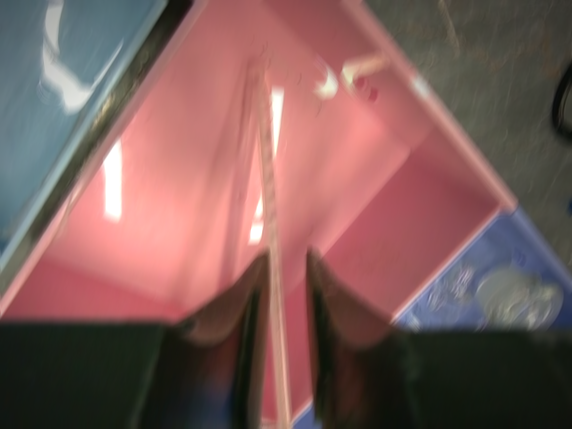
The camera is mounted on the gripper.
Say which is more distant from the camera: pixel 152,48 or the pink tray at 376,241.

the pink tray at 376,241

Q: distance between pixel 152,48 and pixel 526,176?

Roughly 276mm.

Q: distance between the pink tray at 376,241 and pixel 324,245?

Estimated: 38mm.

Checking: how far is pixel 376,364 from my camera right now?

The camera is 40mm from pixel 376,364.

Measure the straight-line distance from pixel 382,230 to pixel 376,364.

Just about 168mm.

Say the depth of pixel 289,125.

It's roughly 180mm from the lens.

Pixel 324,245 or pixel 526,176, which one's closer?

Pixel 324,245 is closer.

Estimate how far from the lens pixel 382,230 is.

It's about 203mm away.

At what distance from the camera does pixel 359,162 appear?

Close to 205mm.

